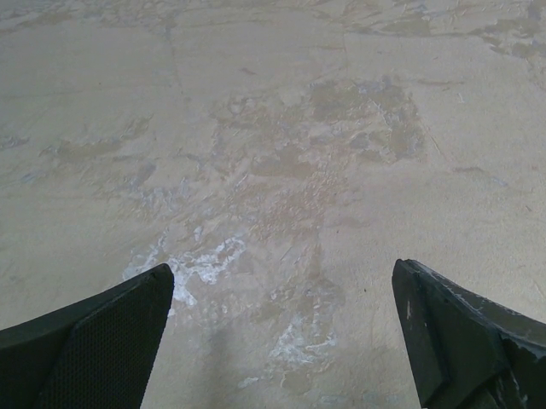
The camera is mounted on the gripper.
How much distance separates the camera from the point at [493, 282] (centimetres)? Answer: Roughly 18.1 cm.
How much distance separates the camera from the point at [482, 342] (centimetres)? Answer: Roughly 8.2 cm.
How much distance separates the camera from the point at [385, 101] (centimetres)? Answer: Roughly 25.4 cm.
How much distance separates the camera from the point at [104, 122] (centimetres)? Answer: Roughly 26.8 cm.
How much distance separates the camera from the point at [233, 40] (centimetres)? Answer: Roughly 30.5 cm.
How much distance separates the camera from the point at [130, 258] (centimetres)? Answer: Roughly 20.9 cm.
